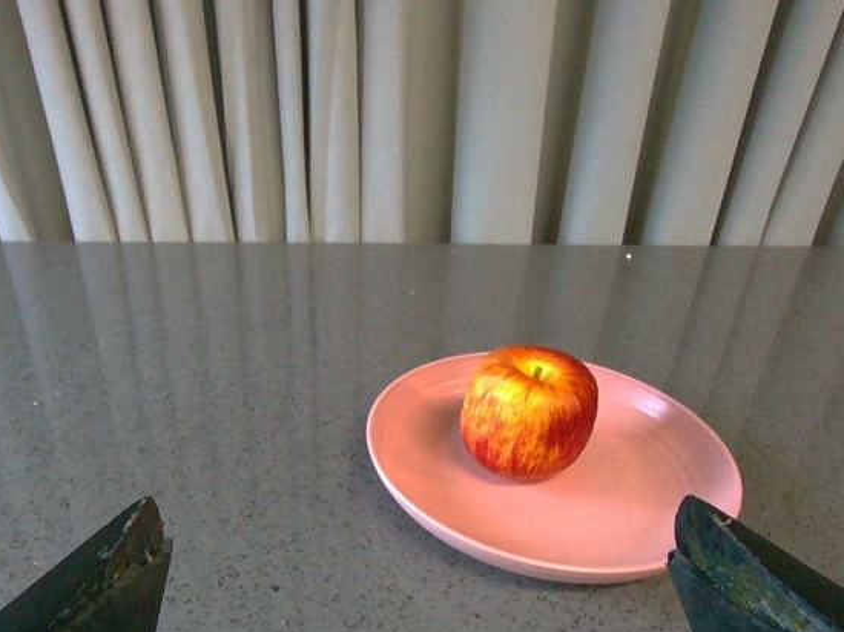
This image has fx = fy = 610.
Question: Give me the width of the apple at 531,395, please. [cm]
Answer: 6.6

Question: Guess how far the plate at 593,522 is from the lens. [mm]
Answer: 312

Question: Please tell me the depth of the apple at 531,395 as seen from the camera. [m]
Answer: 0.303

